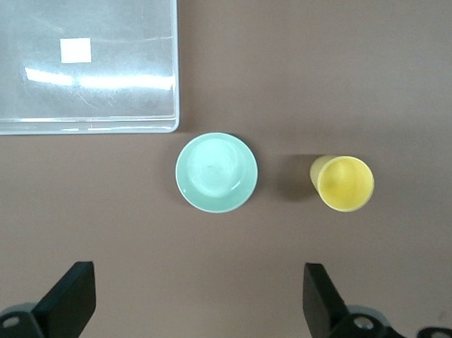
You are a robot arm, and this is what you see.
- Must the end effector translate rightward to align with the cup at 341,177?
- Yes.
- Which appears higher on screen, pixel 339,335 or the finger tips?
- The finger tips.
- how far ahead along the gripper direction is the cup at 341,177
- 0.392 metres.
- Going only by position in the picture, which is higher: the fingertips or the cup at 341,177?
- The cup at 341,177.
